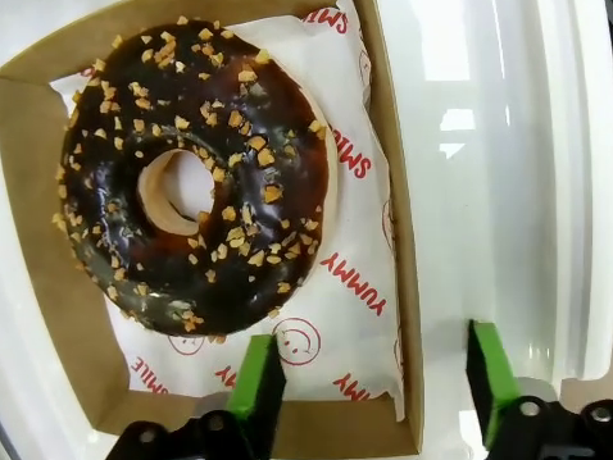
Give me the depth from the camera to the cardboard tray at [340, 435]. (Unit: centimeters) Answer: The camera is 14.7 centimeters from the cardboard tray at [340, 435].
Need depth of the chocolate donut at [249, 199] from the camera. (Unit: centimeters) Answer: Around 11.4 centimeters.
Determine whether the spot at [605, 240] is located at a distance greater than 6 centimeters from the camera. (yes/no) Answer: yes
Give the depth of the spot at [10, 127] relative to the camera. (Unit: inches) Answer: 5.4 inches, roughly.
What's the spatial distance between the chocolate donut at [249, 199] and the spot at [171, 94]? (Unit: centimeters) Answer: It's about 3.5 centimeters.
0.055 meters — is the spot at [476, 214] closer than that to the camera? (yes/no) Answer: no
